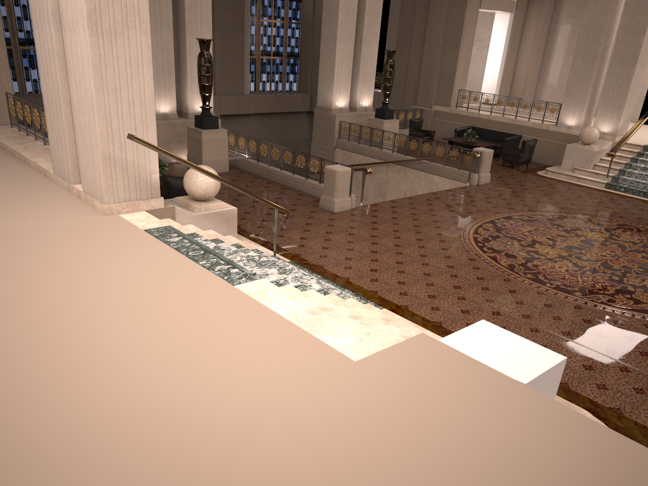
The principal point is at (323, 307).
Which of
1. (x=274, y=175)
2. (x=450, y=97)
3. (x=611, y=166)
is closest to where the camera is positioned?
(x=274, y=175)

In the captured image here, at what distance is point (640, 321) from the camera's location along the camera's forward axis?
7232mm

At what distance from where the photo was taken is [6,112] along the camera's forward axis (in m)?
10.4

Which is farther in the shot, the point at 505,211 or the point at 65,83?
the point at 505,211

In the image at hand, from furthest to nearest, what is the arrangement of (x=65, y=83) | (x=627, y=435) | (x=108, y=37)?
1. (x=65, y=83)
2. (x=108, y=37)
3. (x=627, y=435)

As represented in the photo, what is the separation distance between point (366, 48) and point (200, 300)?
1434 centimetres

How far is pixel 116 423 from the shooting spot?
3206 mm

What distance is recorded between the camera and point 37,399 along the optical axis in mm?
3354

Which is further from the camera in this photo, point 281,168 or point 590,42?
point 590,42

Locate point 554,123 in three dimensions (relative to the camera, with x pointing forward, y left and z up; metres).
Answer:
(17.03, -7.02, 5.60)

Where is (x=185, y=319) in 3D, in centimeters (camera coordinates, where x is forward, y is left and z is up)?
(439, 109, -10)

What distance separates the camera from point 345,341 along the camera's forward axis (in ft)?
14.0

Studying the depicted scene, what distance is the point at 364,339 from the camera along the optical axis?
431 centimetres

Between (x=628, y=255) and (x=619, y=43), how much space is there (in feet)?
27.1

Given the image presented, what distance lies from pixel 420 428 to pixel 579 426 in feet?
3.36

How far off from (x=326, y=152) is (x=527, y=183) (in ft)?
19.9

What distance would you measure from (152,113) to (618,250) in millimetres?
8034

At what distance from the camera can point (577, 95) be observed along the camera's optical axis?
1580 centimetres

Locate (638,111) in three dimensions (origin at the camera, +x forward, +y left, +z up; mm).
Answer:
(19814, -11189, 6964)

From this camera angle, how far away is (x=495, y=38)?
69.8 feet

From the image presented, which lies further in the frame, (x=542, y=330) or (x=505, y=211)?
(x=505, y=211)

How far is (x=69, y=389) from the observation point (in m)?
3.47

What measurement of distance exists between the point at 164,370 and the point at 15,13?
17813 millimetres
